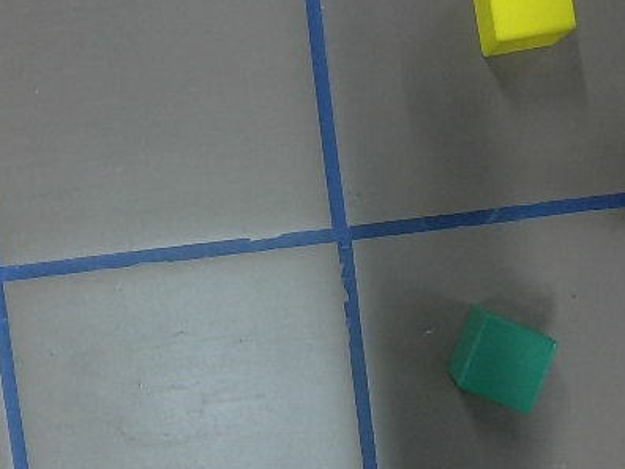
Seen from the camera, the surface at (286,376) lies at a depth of 49.9 cm.
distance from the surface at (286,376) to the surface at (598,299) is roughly 22.0 cm
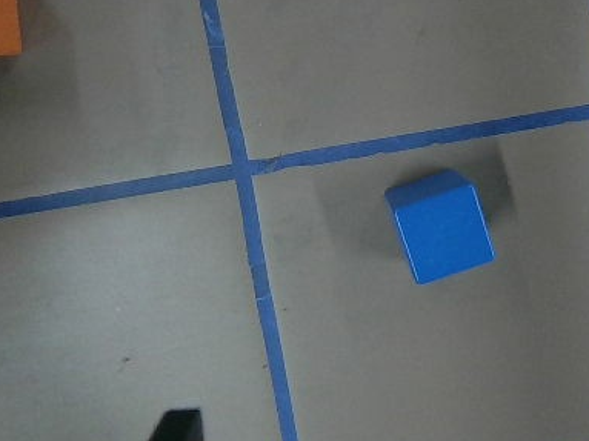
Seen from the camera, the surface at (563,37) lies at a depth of 42.7 cm.
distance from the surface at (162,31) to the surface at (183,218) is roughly 11.5 cm
